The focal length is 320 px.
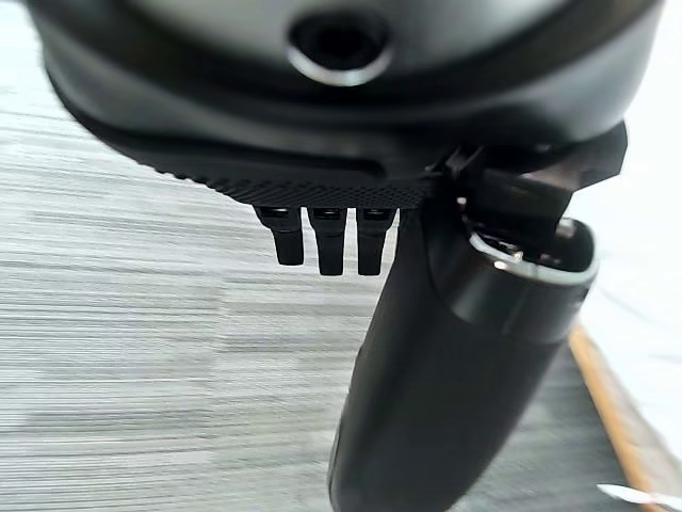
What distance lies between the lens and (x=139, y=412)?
20.39 inches

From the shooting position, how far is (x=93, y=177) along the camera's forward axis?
0.69 m

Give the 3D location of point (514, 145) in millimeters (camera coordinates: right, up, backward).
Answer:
(26, 21, -54)

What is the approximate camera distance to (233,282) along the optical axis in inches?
25.50

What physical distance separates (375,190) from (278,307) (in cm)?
60.2

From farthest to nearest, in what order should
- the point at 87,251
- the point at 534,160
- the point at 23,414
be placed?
the point at 87,251, the point at 23,414, the point at 534,160

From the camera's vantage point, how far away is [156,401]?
0.53m

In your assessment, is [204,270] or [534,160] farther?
[204,270]

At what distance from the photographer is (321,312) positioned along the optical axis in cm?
65.8

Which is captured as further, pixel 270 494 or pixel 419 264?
pixel 270 494

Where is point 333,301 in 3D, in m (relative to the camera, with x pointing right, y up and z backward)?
(-0.049, -0.069, -0.675)

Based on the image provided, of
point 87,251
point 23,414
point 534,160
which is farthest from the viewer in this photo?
point 87,251

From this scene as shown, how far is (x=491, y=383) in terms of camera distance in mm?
64

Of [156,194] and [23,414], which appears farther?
[156,194]

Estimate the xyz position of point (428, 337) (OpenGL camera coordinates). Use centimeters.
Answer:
(1.5, -1.4, -6.5)

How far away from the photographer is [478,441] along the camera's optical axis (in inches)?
2.83

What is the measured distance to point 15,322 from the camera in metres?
0.54

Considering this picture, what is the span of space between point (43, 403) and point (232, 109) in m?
0.69

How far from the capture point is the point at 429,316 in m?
0.06

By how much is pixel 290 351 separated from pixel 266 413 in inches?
4.35

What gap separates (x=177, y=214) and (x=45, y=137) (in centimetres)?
34.7

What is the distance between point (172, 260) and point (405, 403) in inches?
26.95

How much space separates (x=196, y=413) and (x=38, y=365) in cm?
26.5
